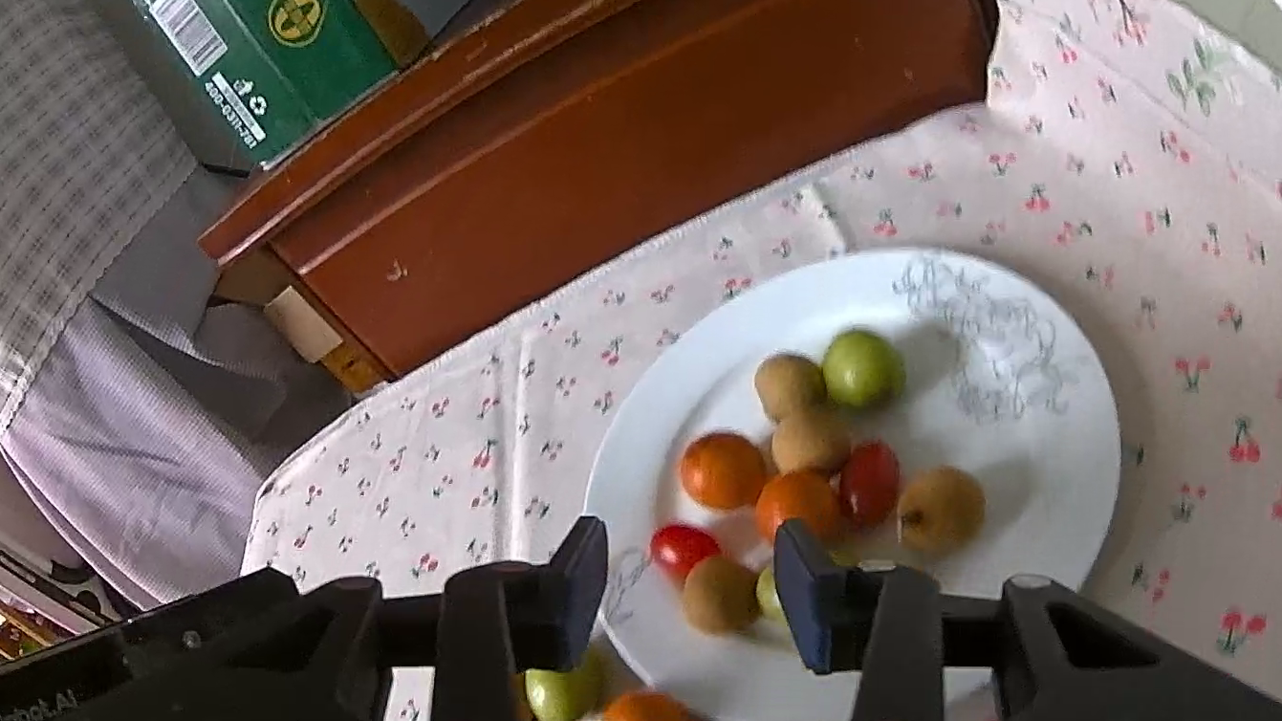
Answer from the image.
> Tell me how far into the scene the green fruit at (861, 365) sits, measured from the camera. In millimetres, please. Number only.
254
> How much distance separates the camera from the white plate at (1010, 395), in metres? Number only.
0.240
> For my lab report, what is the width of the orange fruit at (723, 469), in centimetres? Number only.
3.2
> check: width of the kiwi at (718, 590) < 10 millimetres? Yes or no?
no
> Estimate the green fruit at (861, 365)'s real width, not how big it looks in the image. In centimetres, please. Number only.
3.0
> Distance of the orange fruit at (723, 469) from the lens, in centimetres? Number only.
25.4
